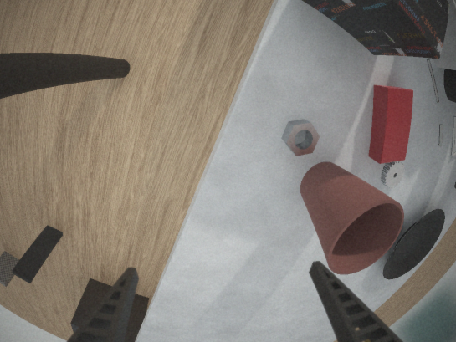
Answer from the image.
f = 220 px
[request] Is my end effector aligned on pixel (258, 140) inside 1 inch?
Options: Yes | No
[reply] No
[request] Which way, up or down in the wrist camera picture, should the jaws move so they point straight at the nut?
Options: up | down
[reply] up
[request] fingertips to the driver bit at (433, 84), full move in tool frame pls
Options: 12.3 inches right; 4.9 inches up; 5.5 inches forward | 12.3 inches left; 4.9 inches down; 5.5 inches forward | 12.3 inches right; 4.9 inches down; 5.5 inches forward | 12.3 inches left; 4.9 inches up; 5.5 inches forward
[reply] 12.3 inches right; 4.9 inches up; 5.5 inches forward
